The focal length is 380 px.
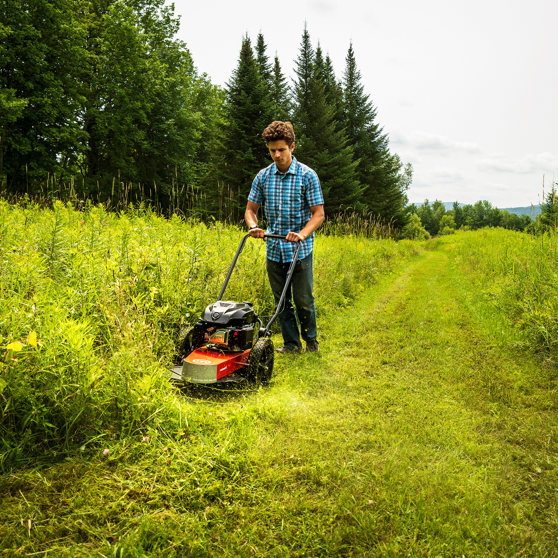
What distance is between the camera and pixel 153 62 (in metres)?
27.4

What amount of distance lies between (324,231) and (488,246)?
6626 mm

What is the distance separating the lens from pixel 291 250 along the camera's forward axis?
4.37m

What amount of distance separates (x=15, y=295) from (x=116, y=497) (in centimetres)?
184

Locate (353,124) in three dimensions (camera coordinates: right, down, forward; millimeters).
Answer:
(5719, -11767, 29234)

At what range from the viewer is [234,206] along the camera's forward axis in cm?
2077

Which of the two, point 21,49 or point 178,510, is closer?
point 178,510

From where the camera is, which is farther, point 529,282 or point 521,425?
point 529,282

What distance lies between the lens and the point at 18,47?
20.5 m

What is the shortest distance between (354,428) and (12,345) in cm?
234

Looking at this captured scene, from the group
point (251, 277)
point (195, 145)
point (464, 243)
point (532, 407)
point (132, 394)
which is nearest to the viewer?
point (132, 394)

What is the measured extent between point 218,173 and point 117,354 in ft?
66.8

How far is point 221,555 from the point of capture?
180cm

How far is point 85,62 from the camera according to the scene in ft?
80.1

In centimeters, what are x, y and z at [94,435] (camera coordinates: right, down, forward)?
(-119, 101, 247)

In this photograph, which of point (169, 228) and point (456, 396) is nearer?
point (456, 396)

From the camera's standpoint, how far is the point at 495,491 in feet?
7.62

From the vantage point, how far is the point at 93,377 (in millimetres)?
2508

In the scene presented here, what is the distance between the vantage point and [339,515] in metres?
2.07

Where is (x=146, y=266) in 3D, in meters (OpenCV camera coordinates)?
(-1.48, -0.14, 4.27)

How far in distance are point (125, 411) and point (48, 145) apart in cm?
2524

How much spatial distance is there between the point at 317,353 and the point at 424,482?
2429 millimetres

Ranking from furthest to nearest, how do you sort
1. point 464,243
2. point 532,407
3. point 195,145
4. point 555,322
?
point 195,145, point 464,243, point 555,322, point 532,407
